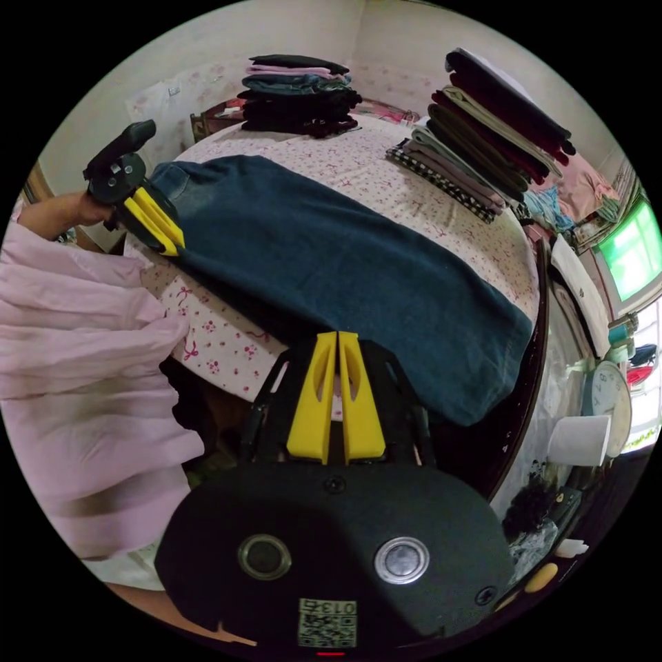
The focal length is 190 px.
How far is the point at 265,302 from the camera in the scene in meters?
0.256

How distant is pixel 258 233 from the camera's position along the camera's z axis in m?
0.281

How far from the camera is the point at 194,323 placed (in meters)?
0.250

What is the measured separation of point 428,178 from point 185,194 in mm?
672

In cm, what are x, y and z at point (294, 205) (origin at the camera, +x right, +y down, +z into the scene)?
(-6.3, -24.0, 30.2)

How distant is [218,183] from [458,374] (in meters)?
0.614

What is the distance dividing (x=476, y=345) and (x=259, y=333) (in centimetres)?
34.0

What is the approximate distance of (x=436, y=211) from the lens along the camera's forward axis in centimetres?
37.7

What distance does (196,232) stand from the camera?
10.92 inches

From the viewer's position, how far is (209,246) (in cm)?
27.2

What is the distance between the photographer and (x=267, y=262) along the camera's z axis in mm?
270

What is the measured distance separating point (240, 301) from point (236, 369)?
97 mm

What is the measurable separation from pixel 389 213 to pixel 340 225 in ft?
0.472

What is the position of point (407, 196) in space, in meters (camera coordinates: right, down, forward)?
(0.195, -0.348, 0.380)

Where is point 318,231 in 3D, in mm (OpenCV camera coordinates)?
(-18, -172, 288)

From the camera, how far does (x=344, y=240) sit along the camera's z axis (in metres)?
0.287

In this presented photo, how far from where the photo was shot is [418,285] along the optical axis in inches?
11.08

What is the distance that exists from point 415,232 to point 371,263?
0.116 meters
